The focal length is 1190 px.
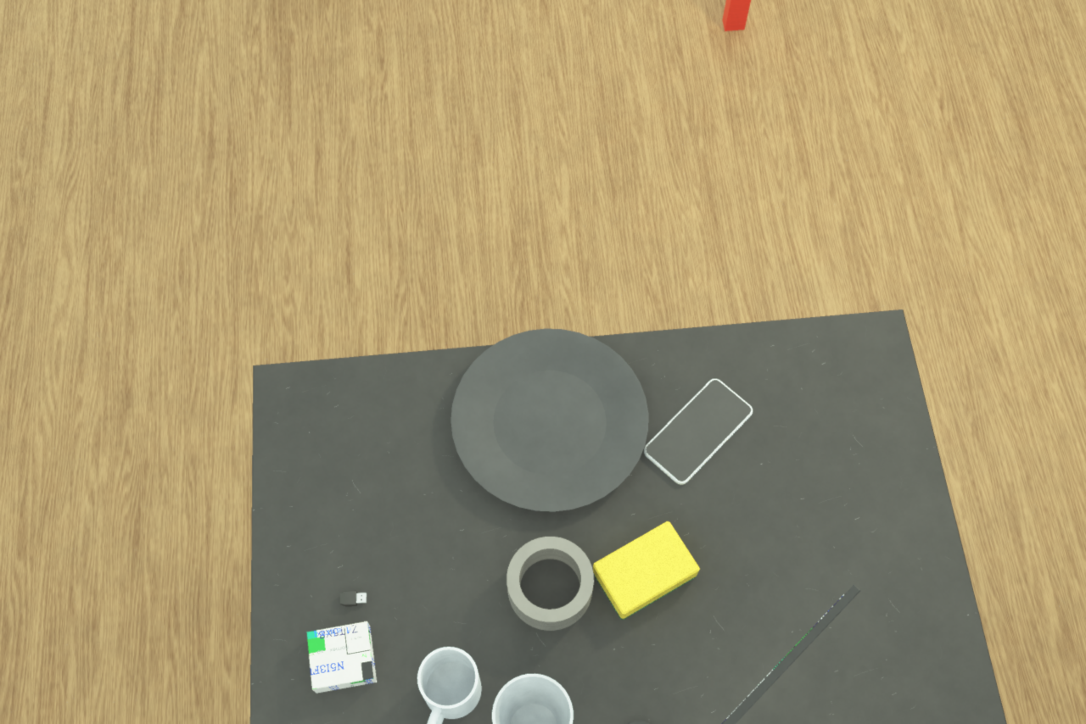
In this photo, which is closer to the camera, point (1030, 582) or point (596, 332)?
point (1030, 582)

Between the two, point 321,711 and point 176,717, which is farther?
point 176,717

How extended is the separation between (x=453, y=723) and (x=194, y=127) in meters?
1.767

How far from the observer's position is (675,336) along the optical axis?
165.2 cm

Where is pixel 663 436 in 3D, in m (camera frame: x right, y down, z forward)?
(0.159, 0.098, 1.581)

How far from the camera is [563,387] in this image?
1615 mm

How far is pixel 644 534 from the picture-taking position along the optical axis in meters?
1.499

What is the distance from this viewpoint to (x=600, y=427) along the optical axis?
5.218ft

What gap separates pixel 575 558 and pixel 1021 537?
1238 mm

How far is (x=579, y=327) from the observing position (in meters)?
2.518

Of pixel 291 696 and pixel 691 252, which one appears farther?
pixel 691 252

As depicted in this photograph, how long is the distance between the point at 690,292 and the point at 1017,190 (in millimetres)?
787

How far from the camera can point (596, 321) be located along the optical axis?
252.4cm

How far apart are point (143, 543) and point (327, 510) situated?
3.069ft

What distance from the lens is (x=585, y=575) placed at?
1461 millimetres

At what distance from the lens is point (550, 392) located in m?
1.612

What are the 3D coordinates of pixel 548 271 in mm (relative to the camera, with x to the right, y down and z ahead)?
(12, -195, 2575)
